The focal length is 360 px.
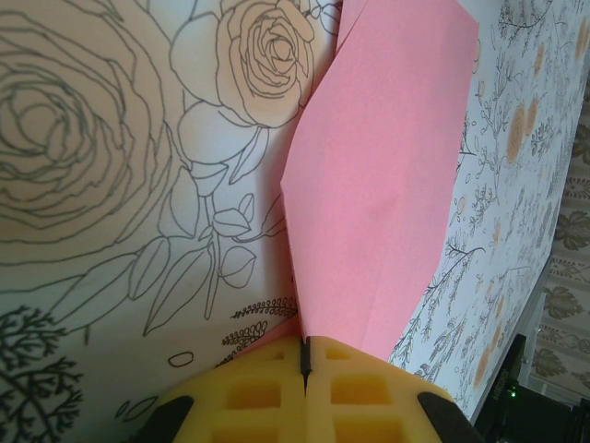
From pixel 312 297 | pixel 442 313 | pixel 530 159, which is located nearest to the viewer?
pixel 312 297

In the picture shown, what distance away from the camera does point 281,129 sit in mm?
76

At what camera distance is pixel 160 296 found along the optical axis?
0.063 metres

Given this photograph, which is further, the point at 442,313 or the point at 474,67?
the point at 442,313

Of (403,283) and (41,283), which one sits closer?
(41,283)

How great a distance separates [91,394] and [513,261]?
13.82 inches

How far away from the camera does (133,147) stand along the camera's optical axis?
5.4cm

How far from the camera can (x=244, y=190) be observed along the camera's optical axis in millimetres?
72

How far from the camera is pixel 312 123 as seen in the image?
8.2 centimetres

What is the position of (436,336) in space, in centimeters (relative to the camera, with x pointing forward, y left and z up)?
(19.2, -7.4, -6.1)

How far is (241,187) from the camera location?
0.234 ft

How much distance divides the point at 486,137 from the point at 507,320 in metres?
0.266

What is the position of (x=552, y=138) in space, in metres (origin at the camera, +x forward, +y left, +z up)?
(0.351, -0.251, 0.082)

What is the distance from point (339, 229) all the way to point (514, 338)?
1.510 feet

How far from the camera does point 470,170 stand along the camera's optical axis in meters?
0.177

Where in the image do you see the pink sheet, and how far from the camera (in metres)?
(387, 185), 0.112 metres

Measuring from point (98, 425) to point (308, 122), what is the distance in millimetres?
70

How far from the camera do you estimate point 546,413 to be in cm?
36.8
